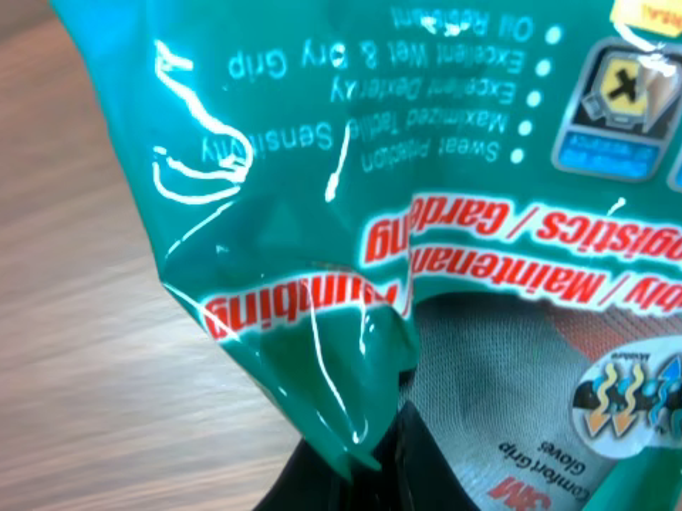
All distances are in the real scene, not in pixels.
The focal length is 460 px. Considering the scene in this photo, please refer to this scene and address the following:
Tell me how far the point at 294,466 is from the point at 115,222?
0.190 meters

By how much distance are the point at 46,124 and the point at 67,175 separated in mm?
31

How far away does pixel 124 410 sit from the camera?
0.698ft

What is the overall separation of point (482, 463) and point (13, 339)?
0.755 ft

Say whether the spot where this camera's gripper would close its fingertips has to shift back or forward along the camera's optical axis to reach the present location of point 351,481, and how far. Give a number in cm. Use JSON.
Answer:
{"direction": "back", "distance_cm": 2.7}

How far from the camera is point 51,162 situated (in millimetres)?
235

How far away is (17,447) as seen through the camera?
226mm

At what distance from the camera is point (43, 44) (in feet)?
0.797

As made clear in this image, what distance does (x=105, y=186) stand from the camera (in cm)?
22.5

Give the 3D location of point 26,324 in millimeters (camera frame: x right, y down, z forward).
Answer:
(-151, 33, 231)

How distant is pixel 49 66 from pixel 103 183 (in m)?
0.073

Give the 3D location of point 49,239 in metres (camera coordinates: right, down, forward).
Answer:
(-0.141, -0.008, 0.231)

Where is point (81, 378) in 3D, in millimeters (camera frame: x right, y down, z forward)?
(-119, 57, 220)

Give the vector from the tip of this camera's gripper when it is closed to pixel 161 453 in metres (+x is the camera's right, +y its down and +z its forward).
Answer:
(-0.084, 0.052, 0.111)

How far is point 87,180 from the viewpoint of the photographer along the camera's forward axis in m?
0.229

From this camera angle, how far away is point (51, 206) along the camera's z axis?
0.233 meters

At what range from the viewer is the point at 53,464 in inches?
8.66

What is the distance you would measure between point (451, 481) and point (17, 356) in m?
0.241

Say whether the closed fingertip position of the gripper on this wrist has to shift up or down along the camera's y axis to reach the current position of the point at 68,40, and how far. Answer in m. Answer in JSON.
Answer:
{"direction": "up", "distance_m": 0.143}

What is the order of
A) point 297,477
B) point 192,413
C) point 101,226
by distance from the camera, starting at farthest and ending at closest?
point 101,226 > point 192,413 > point 297,477

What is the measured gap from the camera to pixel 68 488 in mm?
217

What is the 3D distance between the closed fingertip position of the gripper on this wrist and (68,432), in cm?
18.7

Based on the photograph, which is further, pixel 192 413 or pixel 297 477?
pixel 192 413

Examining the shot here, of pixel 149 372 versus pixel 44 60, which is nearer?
pixel 149 372

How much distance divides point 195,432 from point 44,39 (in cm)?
21.1

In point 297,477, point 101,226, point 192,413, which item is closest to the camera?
point 297,477

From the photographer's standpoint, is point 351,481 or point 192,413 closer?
point 351,481
